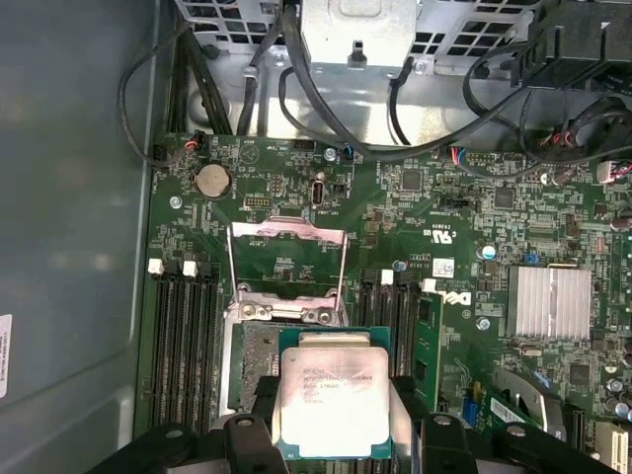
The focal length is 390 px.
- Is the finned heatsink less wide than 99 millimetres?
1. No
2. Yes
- 2
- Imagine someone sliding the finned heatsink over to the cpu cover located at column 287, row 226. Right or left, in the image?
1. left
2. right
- 1
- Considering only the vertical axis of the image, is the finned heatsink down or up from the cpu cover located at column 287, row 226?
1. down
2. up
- 1
